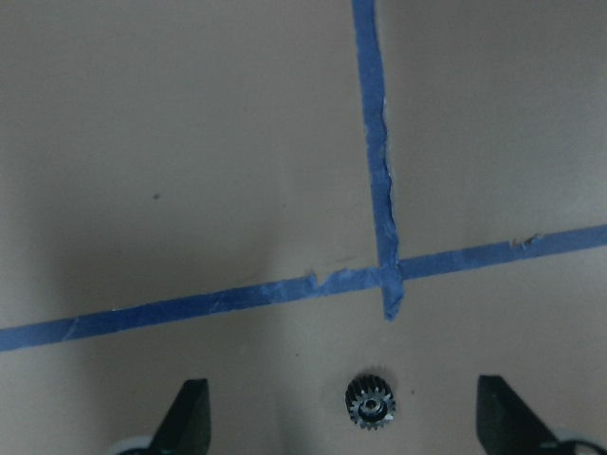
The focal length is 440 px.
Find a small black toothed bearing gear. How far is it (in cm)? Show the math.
Position in the image: (370, 400)
Endpoints: (361, 375), (378, 427)
Size in pixels = sqrt((378 - 361)^2 + (427 - 375)^2) = 55 px
Physical size ≈ 2.4 cm
Depth = focal length * physical size / size in pixels = 440 * 2.4 / 55 = 19.2 cm
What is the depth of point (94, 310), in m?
0.186
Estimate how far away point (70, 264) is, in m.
0.181
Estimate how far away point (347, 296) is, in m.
0.194
